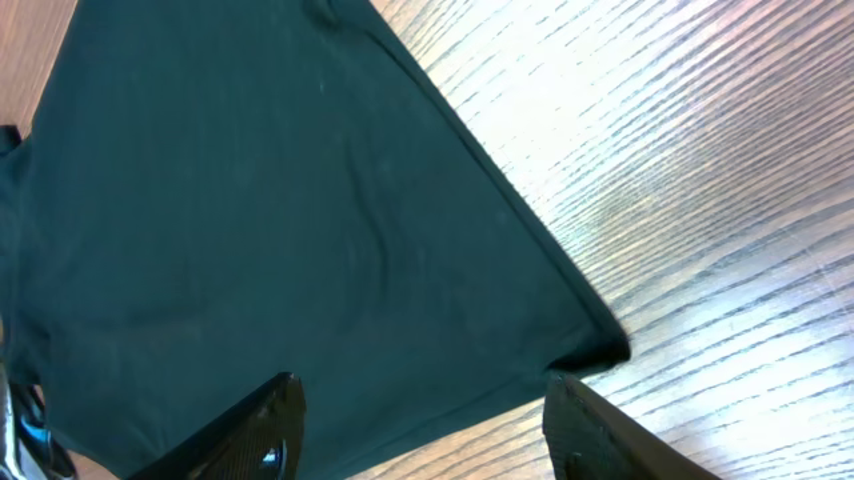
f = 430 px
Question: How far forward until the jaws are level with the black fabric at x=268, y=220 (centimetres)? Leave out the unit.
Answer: 22.3

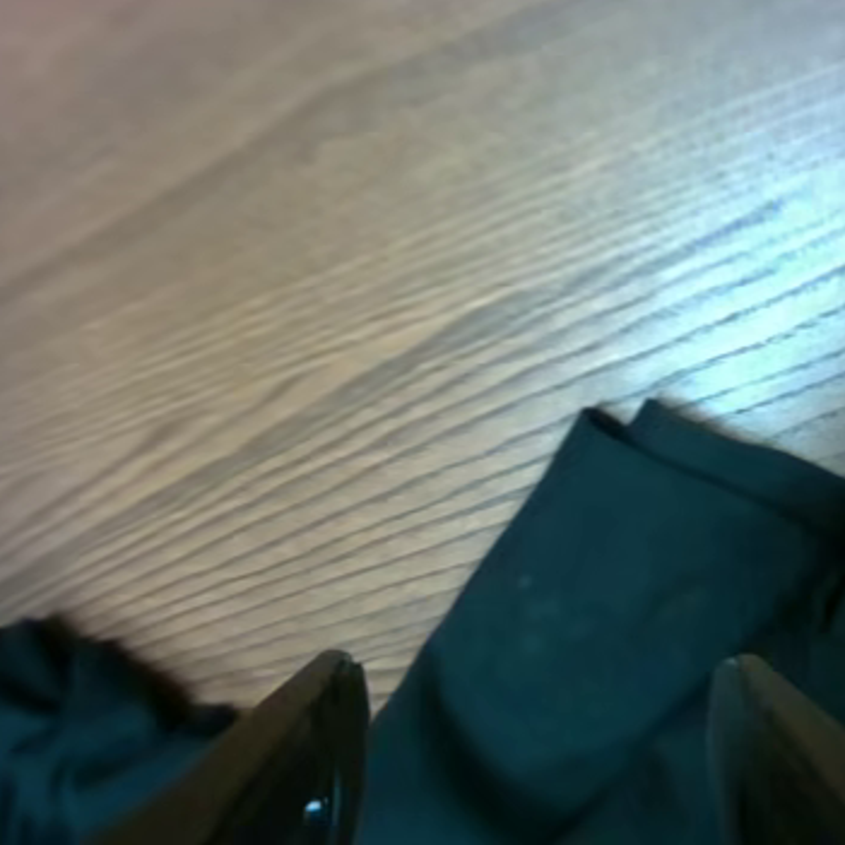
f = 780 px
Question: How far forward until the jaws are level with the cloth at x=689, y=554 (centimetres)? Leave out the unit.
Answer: 13.6

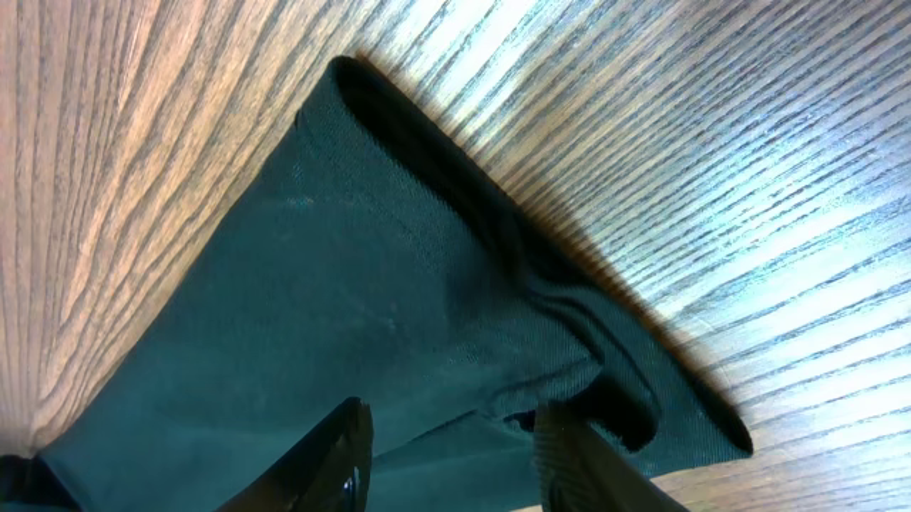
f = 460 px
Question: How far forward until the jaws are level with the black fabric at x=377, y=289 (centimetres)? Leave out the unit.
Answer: 6.6

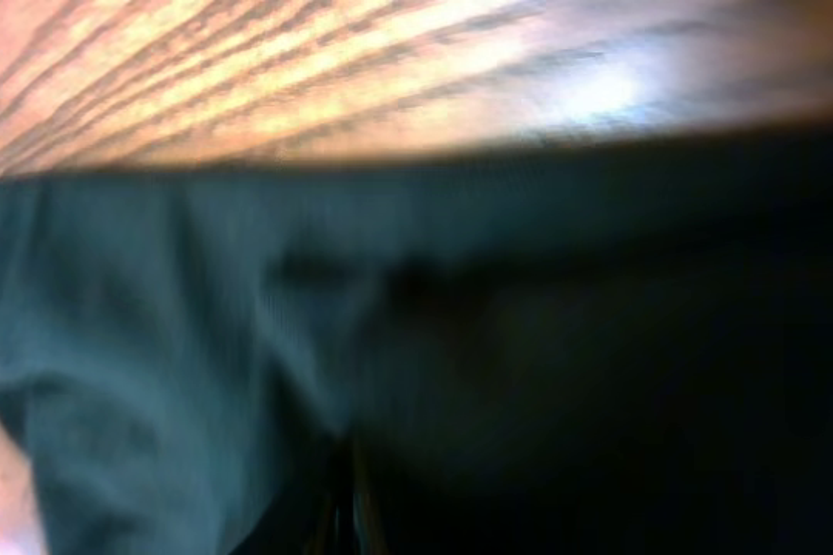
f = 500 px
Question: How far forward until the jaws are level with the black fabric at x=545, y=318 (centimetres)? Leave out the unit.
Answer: 0.5

